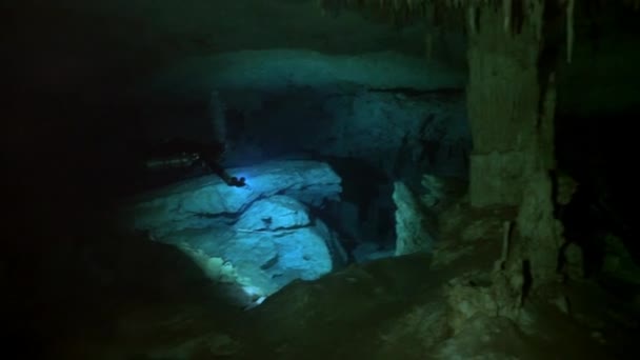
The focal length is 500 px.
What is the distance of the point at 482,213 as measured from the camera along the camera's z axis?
740cm

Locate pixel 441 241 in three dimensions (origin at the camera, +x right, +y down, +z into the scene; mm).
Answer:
(1866, 945, 7664)

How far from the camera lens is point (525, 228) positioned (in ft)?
19.9

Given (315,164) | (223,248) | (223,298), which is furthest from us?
(315,164)

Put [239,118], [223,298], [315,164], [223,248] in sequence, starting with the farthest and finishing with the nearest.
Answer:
1. [239,118]
2. [315,164]
3. [223,248]
4. [223,298]

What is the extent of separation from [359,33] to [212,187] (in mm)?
5443

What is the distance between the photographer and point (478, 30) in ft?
23.0

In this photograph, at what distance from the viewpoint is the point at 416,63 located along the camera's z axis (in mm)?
11078

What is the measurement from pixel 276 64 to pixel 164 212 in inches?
171

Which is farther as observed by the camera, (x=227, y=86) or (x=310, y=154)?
(x=310, y=154)

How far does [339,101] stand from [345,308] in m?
10.1

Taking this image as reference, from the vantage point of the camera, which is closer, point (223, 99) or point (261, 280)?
point (261, 280)

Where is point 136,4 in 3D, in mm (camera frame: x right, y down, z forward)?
(-2824, -2695, 7676)

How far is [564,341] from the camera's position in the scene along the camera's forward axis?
5160mm

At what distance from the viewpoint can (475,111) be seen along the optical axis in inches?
289

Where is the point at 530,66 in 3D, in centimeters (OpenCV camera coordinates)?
(284, -153, 676)

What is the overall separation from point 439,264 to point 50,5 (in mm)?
6976

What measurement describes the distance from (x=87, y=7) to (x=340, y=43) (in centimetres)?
454

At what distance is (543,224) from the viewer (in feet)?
19.6

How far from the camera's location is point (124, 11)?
7.88 meters

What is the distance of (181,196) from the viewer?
12.0 m

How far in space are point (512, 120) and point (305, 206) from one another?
24.2ft

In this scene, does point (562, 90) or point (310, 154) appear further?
point (310, 154)
